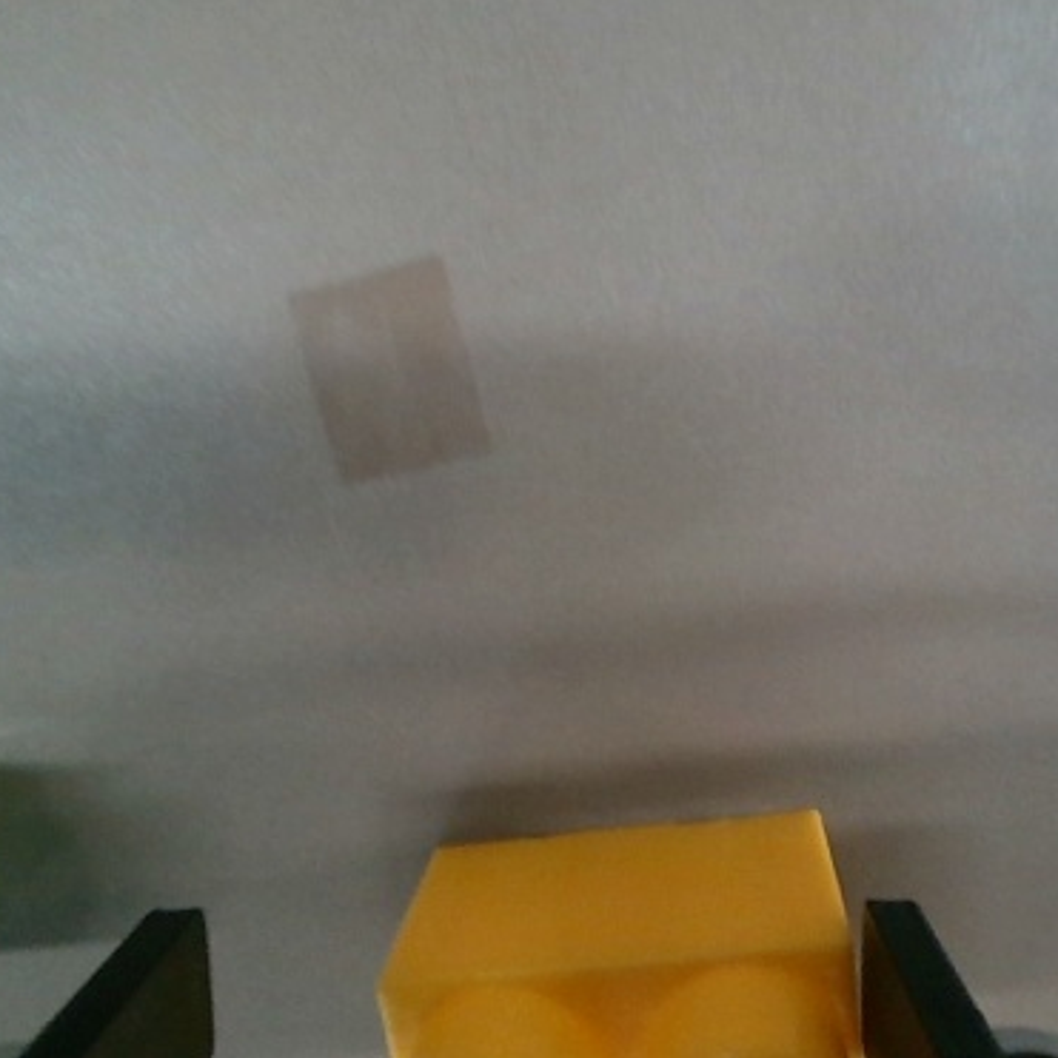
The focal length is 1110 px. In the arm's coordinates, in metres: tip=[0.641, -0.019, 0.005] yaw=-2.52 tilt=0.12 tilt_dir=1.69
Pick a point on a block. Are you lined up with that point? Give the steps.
Block: pixel (628, 951)
Spot straight below the gripper: (541, 926)
Offset right in the image ≈ 0.014 m
Offset up in the image ≈ 0.007 m (as if seen from straight overhead; perspective puts the point's pixel below the landing spot)
Image right, in the arm's axes = (cos(yaw), sin(yaw)) = (cos(-2.52), sin(-2.52)) = (-0.813, -0.582)
Image up, in the arm's axes = (-sin(yaw), cos(yaw)) = (0.582, -0.813)
Move = offset right × image right + offset up × image up = 0.014 × (-0.813, -0.582) + 0.007 × (0.582, -0.813) = (-0.007, -0.014) m
New position = tip + move = (0.641, -0.019) + (-0.007, -0.014) = (0.634, -0.033) m
Distance to move = √((-0.007)² + (-0.014)²) = 0.016 m
Lined up (within 0.02 m)? 0.016 < 0.02, so yes
